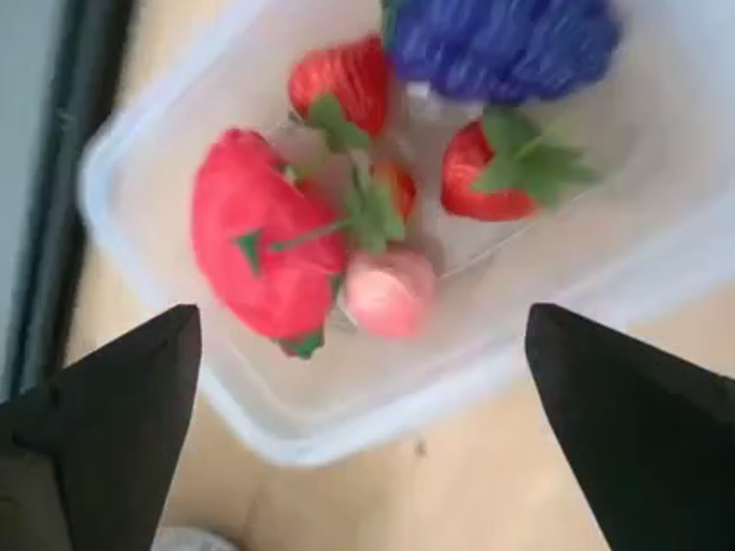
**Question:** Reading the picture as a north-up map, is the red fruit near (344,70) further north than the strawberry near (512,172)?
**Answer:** Yes

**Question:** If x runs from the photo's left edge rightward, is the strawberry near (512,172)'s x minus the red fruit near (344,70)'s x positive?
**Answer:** Yes

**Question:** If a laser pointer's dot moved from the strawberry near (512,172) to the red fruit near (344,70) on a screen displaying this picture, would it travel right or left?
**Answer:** Left

